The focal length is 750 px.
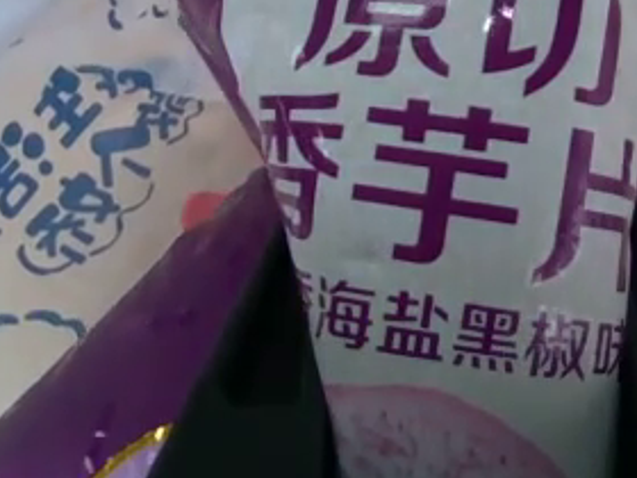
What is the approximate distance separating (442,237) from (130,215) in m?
0.229

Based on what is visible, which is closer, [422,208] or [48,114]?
[422,208]

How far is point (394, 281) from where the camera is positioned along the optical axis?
0.235 feet

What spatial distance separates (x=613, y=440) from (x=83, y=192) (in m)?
0.243

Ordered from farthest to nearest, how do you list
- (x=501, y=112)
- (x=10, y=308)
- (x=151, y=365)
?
(x=10, y=308), (x=151, y=365), (x=501, y=112)

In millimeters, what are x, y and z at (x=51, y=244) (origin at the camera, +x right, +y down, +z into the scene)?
(-93, 2, 279)

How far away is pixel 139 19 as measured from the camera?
26.1 cm

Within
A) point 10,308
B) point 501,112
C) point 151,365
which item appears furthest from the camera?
point 10,308

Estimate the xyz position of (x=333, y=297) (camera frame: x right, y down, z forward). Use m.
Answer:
(0.002, 0.006, 0.073)

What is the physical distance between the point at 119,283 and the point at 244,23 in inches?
8.29

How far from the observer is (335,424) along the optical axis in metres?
0.075

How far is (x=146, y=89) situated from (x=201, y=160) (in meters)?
0.032

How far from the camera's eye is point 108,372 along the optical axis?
0.400 ft

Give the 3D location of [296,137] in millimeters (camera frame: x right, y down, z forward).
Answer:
(-2, -10, 74)

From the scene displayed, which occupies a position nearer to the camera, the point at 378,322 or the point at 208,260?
the point at 378,322

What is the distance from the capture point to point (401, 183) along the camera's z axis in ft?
0.235

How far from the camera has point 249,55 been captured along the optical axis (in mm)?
80

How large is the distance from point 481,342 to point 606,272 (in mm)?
15

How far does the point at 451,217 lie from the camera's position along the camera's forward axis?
71 mm

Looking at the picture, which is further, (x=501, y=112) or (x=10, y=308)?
(x=10, y=308)

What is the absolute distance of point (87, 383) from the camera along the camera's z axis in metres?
0.122

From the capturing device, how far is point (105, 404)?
118 mm
